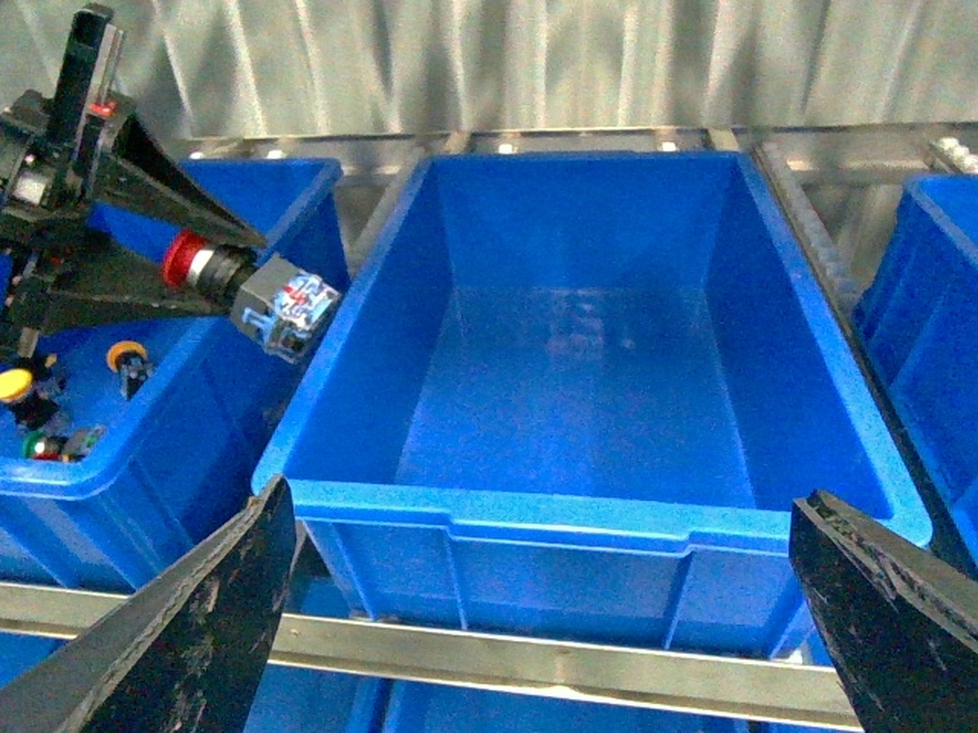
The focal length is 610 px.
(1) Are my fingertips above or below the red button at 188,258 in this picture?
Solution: below
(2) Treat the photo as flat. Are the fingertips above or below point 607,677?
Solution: above
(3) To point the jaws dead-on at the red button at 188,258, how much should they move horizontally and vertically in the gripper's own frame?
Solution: left by 147 mm and down by 24 mm
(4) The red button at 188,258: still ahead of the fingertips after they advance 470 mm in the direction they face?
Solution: nope
